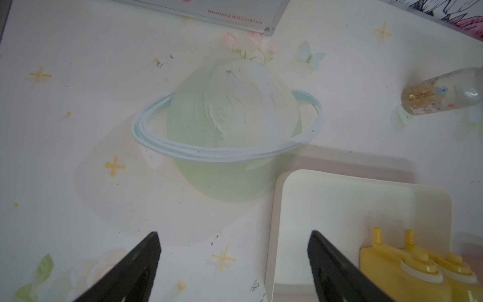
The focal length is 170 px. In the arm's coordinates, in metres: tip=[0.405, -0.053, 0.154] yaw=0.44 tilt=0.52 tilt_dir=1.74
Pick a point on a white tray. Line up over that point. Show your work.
White tray: at (336, 204)
Where the gripper would land: (221, 188)
Gap right in the image ~ 0.177 m
Gap up in the image ~ -0.032 m
Image right, in the arm's axes = (cos(yaw), sin(yaw)) = (cos(0.44), sin(0.44)) = (0.905, 0.426)
Image up, in the arm's axes = (-sin(yaw), cos(yaw)) = (-0.426, 0.905)
Move = gap right * image right + gap up * image up = 0.177 * (0.905, 0.426) + (-0.032) * (-0.426, 0.905) = (0.174, 0.046) m
New position = tip + move = (0.405, -0.053) + (0.174, 0.046) = (0.579, -0.007) m
Length of the move = sqrt(0.174**2 + 0.046**2) = 0.180 m
Lined up to begin with (within 0.02 m)? 0.180 >= 0.02, so no
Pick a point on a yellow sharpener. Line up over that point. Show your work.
Yellow sharpener: at (403, 272)
Where the gripper would land: (221, 188)
Gap right in the image ~ 0.220 m
Gap up in the image ~ -0.093 m
Image right, in the arm's axes = (cos(yaw), sin(yaw)) = (cos(0.44), sin(0.44)) = (0.905, 0.426)
Image up, in the arm's axes = (-sin(yaw), cos(yaw)) = (-0.426, 0.905)
Move = gap right * image right + gap up * image up = 0.220 * (0.905, 0.426) + (-0.093) * (-0.426, 0.905) = (0.239, 0.010) m
New position = tip + move = (0.405, -0.053) + (0.239, 0.010) = (0.644, -0.043) m
Length of the move = sqrt(0.239**2 + 0.010**2) = 0.239 m
Lined up to begin with (within 0.02 m)? 0.239 >= 0.02, so no
